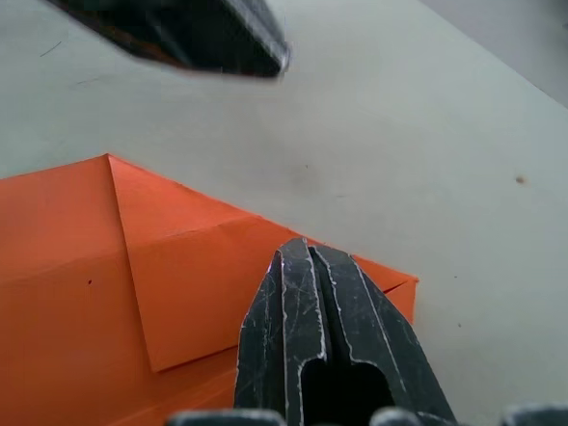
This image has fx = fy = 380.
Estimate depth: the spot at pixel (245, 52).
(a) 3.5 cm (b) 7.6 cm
(b)

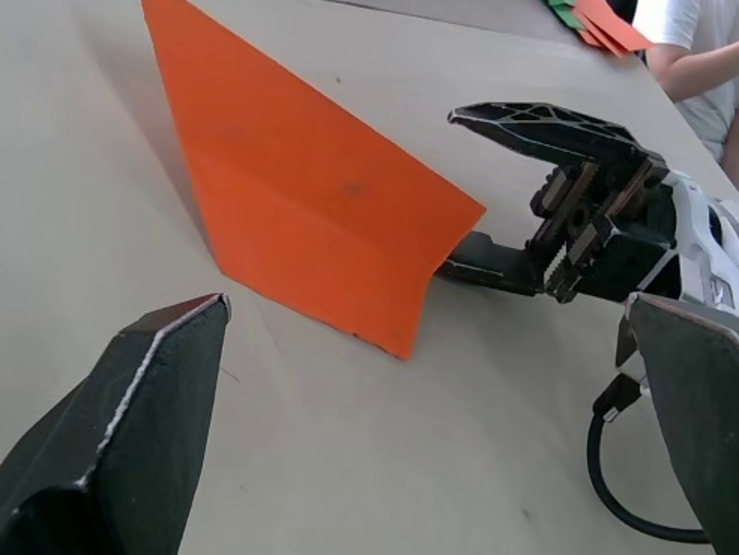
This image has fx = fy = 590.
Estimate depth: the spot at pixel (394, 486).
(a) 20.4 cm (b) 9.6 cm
(a)

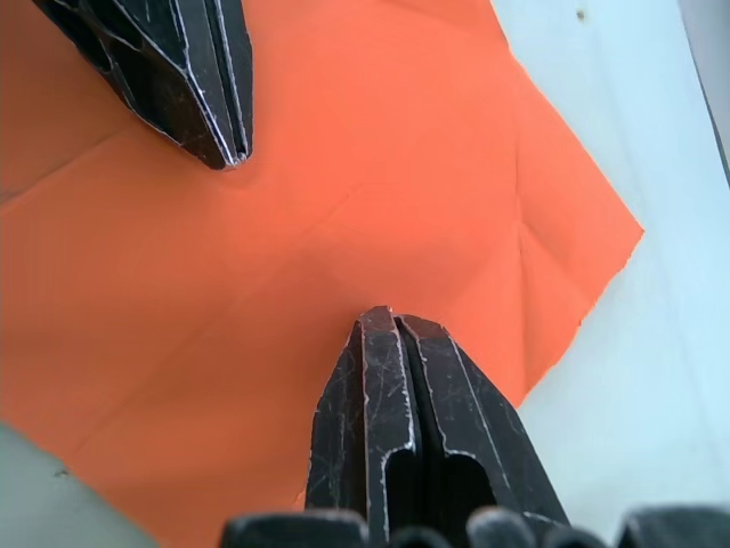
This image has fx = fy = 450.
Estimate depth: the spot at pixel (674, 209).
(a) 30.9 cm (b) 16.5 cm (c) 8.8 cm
(b)

